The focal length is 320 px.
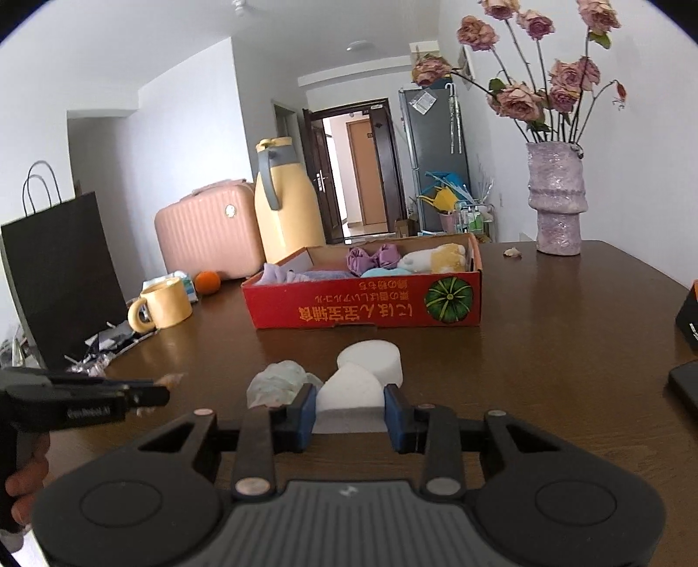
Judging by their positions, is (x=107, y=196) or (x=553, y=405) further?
(x=107, y=196)

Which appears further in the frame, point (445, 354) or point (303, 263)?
point (303, 263)

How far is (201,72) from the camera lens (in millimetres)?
2298

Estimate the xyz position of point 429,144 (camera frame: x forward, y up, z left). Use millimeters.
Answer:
(2746, 1640, -757)

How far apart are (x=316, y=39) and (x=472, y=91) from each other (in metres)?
2.055

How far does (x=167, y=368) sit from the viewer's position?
1.333 feet

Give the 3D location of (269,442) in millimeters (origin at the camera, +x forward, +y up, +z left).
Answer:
(74, -32, 20)

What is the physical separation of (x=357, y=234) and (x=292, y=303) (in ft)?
15.560

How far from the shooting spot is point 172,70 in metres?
2.306

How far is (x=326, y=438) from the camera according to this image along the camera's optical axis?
0.816ft

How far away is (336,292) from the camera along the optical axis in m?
0.408

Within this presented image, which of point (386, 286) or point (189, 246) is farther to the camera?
point (189, 246)

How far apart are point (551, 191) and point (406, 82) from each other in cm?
447.6

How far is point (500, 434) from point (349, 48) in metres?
4.386

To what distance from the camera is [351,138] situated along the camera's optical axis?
4532 millimetres

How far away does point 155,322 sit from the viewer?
0.557 m

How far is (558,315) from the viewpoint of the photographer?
35.6 centimetres

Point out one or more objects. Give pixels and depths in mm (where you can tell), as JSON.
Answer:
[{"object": "black paper bag", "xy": [60, 279]}, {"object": "vase", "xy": [556, 201], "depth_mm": 522}, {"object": "white foam wedge", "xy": [351, 390]}, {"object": "red cardboard box", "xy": [361, 305], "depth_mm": 406}, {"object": "white foam cylinder", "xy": [371, 359]}]
